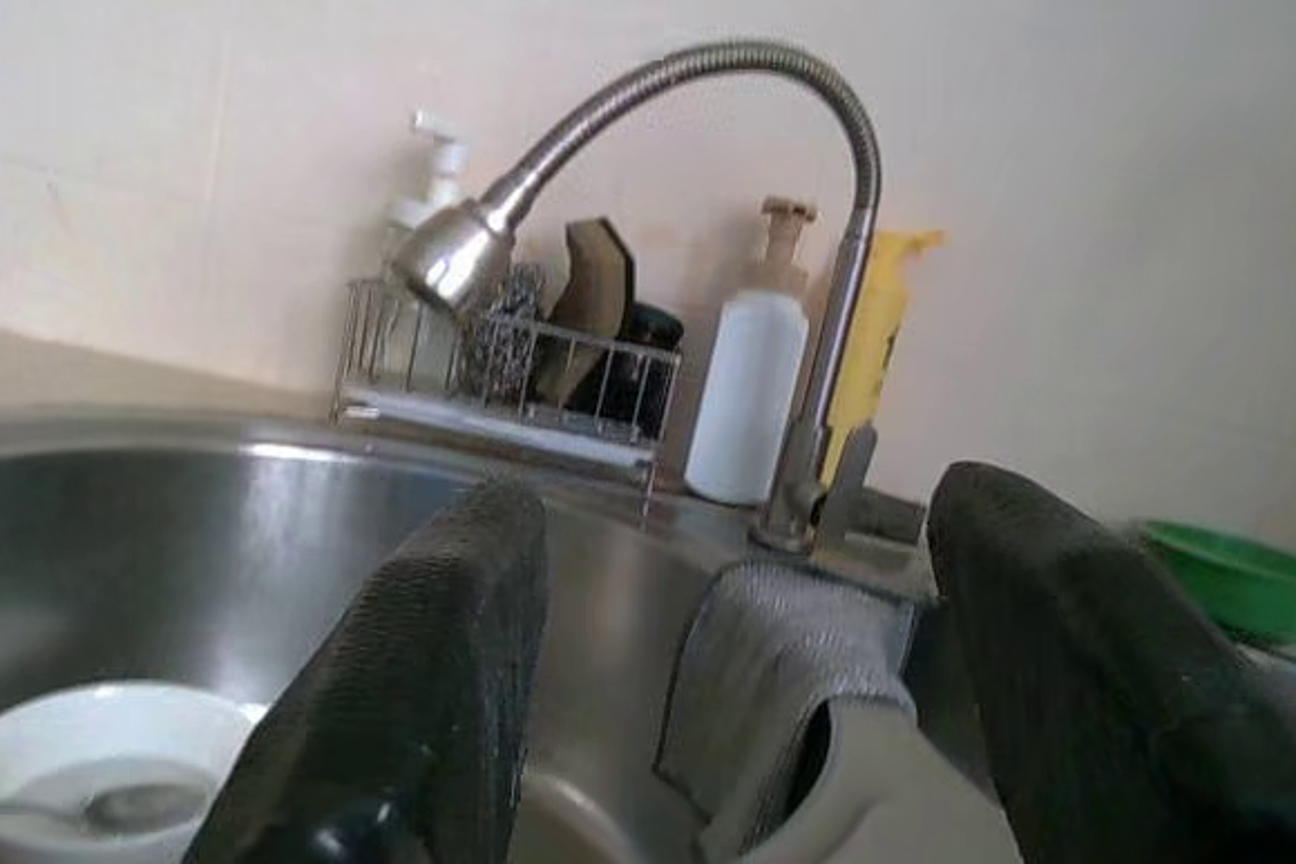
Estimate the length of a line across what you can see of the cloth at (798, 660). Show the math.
True size ≈ 14.8 cm
Edges: (657, 775), (881, 594)
Size in pixels = √((881 - 657)² + (775 - 594)²) = 288 px
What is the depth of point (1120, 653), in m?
0.063
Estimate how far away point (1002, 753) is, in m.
0.080
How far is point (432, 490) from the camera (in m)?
0.514
